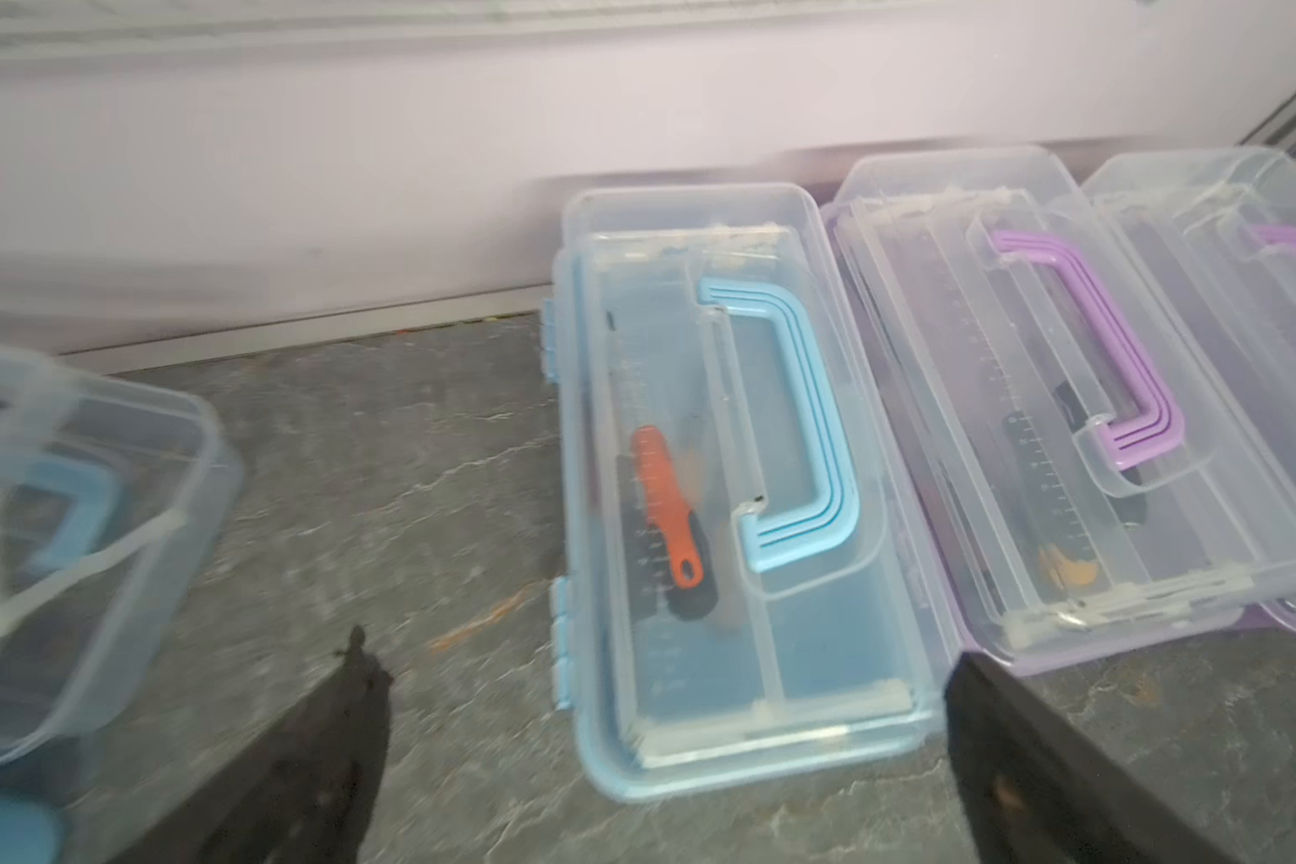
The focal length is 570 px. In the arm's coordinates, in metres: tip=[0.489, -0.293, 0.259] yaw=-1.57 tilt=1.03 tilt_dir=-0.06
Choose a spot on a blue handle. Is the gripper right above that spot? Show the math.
Blue handle: at (780, 537)
Spot straight below the gripper: (612, 724)
Gap right in the image ≈ 0.064 m
Gap up in the image ≈ 0.059 m
Image right, in the arm's axes = (cos(yaw), sin(yaw)) = (cos(-1.57), sin(-1.57)) = (0.001, -1.000)
Image up, in the arm's axes = (-sin(yaw), cos(yaw)) = (1.000, 0.001)
Move = gap right · image right + gap up · image up = 0.064 · (0.001, -1.000) + 0.059 · (1.000, 0.001) = (0.059, -0.064) m
Goal = tip + move = (0.489, -0.293) + (0.059, -0.064) = (0.548, -0.357) m
Distance to move = √(0.059² + (-0.064)²) = 0.087 m
Lined up (within 0.02 m)? 0.087 ≥ 0.02, so no
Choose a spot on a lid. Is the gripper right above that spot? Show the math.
Lid: at (1097, 481)
Spot straight below the gripper: (612, 724)
Gap right in the image ≈ 0.215 m
Gap up in the image ≈ 0.087 m
Image right, in the arm's axes = (cos(yaw), sin(yaw)) = (cos(-1.57), sin(-1.57)) = (0.001, -1.000)
Image up, in the arm's axes = (-sin(yaw), cos(yaw)) = (1.000, 0.001)
Move = gap right · image right + gap up · image up = 0.215 · (0.001, -1.000) + 0.087 · (1.000, 0.001) = (0.087, -0.215) m
Goal = tip + move = (0.489, -0.293) + (0.087, -0.215) = (0.576, -0.508) m
Distance to move = √(0.087² + (-0.215)²) = 0.232 m
Lined up (within 0.02 m)? 0.232 ≥ 0.02, so no
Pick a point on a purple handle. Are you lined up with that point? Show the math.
Purple handle: at (1136, 439)
Spot straight below the gripper: (612, 724)
Gap right in the image ≈ 0.240 m
Gap up in the image ≈ 0.106 m
Image right, in the arm's axes = (cos(yaw), sin(yaw)) = (cos(-1.57), sin(-1.57)) = (0.001, -1.000)
Image up, in the arm's axes = (-sin(yaw), cos(yaw)) = (1.000, 0.001)
Move = gap right · image right + gap up · image up = 0.240 · (0.001, -1.000) + 0.106 · (1.000, 0.001) = (0.106, -0.240) m
Goal = tip + move = (0.489, -0.293) + (0.106, -0.240) = (0.595, -0.533) m
Distance to move = √(0.106² + (-0.240)²) = 0.262 m
Lined up (within 0.02 m)? 0.262 ≥ 0.02, so no
